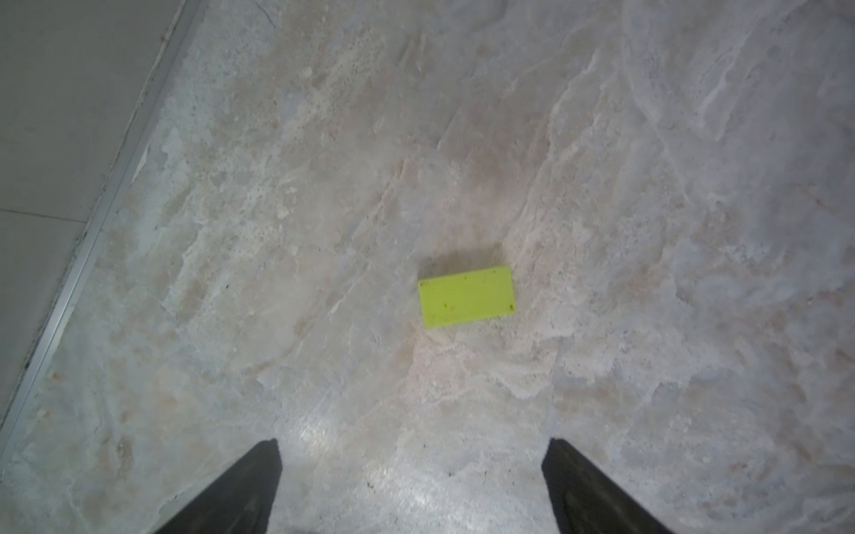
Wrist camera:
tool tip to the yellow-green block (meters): 0.12
